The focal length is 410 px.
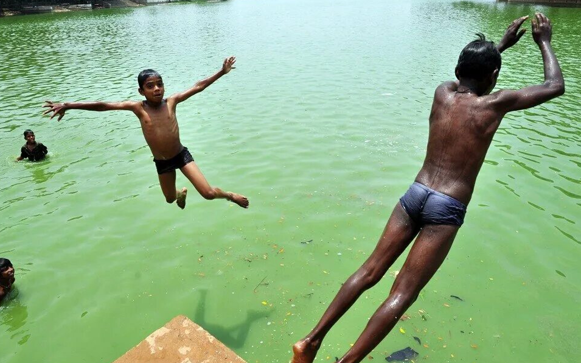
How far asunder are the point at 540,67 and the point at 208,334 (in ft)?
53.8

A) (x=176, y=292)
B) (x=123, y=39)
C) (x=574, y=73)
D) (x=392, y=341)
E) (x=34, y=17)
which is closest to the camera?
(x=392, y=341)

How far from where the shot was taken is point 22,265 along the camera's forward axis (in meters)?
5.65

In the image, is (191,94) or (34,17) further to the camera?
(34,17)

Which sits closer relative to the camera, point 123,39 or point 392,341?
point 392,341

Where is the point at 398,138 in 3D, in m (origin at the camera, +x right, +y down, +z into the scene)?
(2.51, -1.00, 9.59)

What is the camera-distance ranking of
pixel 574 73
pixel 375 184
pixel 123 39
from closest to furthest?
pixel 375 184
pixel 574 73
pixel 123 39

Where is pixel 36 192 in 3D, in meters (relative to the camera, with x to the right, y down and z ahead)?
(-4.78, 0.20, 7.79)

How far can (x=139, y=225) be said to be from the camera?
21.4 feet

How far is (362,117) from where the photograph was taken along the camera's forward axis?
1101 centimetres

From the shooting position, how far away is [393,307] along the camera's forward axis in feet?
9.30

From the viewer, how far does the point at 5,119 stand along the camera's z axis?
12109mm

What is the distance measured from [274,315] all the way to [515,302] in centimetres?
275

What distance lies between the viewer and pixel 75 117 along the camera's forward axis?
481 inches

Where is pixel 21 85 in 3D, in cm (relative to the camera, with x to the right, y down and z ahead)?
(-1049, -374, 1613)

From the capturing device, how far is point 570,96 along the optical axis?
40.1 ft

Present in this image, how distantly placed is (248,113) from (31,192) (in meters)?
5.81

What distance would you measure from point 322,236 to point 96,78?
14350mm

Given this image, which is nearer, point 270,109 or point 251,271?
point 251,271

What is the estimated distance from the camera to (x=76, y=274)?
17.9ft

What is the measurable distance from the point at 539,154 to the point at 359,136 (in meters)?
3.76

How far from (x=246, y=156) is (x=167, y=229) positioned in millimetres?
2996

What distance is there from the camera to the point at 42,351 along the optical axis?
14.1 feet
